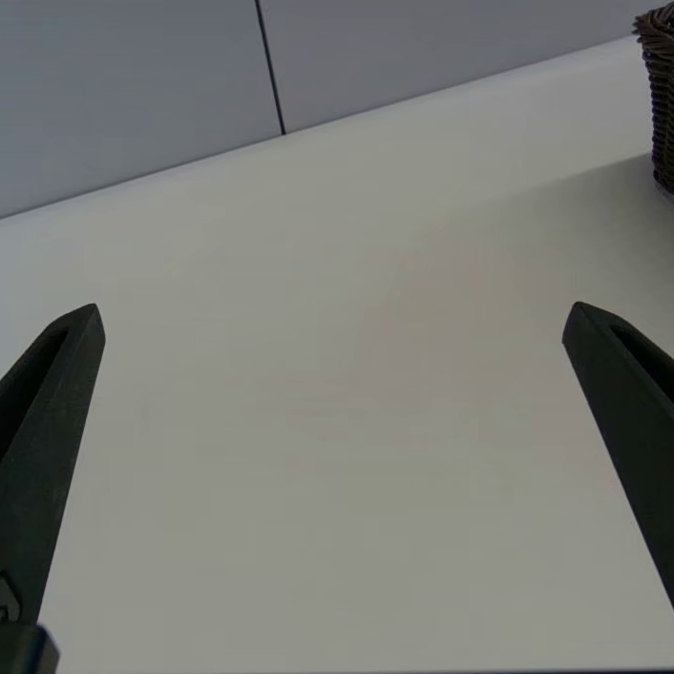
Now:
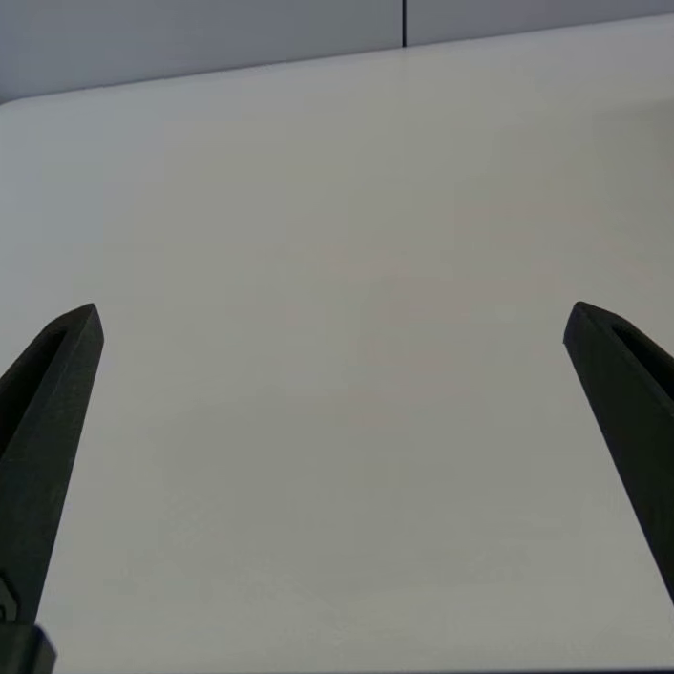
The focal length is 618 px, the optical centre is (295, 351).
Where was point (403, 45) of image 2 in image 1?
[283, 132]
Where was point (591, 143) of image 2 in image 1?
[475, 255]
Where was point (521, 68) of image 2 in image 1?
[399, 155]
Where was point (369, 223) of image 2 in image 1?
[289, 390]
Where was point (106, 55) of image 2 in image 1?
out of view
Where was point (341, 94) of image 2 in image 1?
[232, 208]
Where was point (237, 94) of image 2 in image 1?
[128, 218]
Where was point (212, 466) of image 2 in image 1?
out of view
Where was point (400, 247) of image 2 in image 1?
[322, 418]
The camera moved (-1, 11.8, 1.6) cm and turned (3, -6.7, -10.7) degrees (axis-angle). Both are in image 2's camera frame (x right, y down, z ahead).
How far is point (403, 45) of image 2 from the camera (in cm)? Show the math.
Match in image 1: (283, 132)
Lens distortion: small
With the camera's turn undone = (283, 132) rotated by (-3, 6.7, 10.7) degrees = (392, 174)
Shift in y = 174 − 45 = 129 px
Pixels from centre = 174 − 351 = -177 px
Depth = (focal length × move down − pixels from centre × move ahead) / shift = (618 × 11.8 − (-177) × 1.6) / 129 = (7292.4 − (-283.2)) / 129 = 7575.6 / 129 = 58.7 cm
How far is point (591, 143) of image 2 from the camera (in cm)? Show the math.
Match in image 1: (475, 255)
Lens distortion: small
With the camera's turn undone = (475, 255) rotated by (-3, 6.7, 10.7) degrees = (567, 328)
Shift in y = 328 − 143 = 185 px
Pixels from centre = 328 − 351 = -23 px
Depth = (focal length × move down − pixels from centre × move ahead) / shift = (618 × 11.8 − (-23) × 1.6) / 185 = (7292.4 − (-36.8)) / 185 = 7329.2 / 185 = 39.6 cm
